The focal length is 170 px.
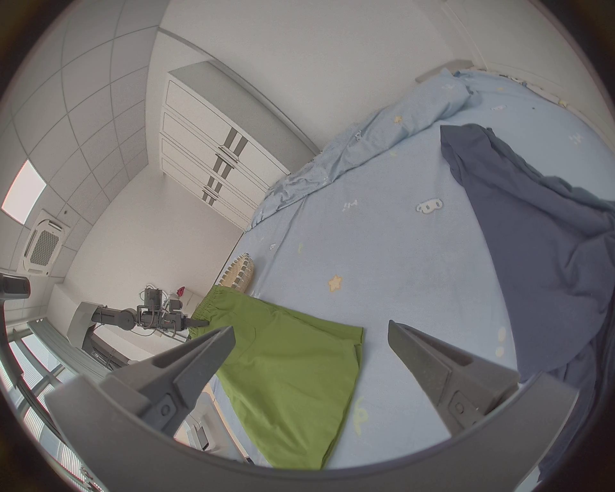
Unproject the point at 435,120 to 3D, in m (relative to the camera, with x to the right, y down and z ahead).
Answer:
(0.402, -0.392, 0.355)

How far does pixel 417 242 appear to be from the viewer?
0.25 m

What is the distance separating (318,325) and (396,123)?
64.2 centimetres

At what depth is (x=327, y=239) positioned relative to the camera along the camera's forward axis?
448mm

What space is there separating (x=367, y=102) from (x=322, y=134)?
541 millimetres

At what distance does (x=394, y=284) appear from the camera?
240mm

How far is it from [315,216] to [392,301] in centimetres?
41.8

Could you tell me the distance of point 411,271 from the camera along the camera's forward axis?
23.0 cm

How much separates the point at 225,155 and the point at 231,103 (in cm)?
49.6

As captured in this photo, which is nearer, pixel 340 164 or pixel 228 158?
pixel 340 164

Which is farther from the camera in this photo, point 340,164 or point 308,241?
point 340,164

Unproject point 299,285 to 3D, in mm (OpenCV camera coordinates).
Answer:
(-19, 99, 420)

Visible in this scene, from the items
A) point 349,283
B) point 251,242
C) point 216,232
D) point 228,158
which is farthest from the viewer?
point 216,232

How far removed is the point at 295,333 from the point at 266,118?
69.19 inches

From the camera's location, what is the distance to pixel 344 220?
1.449 ft

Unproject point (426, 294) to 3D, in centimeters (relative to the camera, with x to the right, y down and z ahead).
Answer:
(16.5, 6.6, 19.4)

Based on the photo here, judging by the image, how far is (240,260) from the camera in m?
0.79

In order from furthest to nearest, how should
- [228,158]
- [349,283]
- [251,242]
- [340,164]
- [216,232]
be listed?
1. [216,232]
2. [228,158]
3. [251,242]
4. [340,164]
5. [349,283]

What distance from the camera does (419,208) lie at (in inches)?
10.95

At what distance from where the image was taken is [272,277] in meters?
0.56

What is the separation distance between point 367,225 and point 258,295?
1.358 ft

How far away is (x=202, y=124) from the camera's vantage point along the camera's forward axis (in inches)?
44.93

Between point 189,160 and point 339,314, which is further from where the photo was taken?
point 189,160
